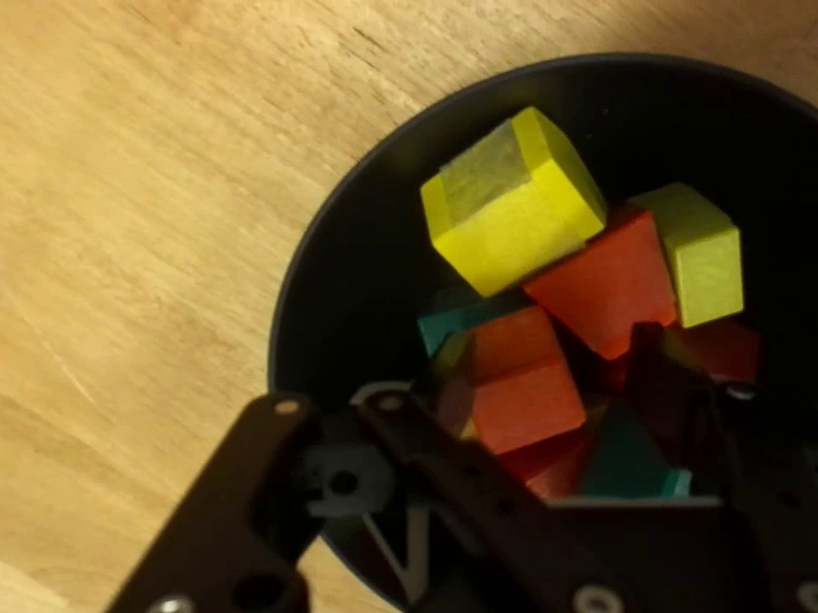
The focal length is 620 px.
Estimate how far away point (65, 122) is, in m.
0.211
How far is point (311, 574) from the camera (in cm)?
26.4
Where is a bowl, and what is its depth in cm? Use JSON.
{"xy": [669, 120], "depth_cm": 16.2}
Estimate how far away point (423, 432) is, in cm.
10.9
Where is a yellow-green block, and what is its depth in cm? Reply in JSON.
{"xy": [514, 203], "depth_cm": 15.6}
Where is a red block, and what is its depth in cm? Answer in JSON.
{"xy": [604, 290], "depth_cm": 17.6}
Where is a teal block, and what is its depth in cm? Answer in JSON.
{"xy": [627, 471], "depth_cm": 18.9}
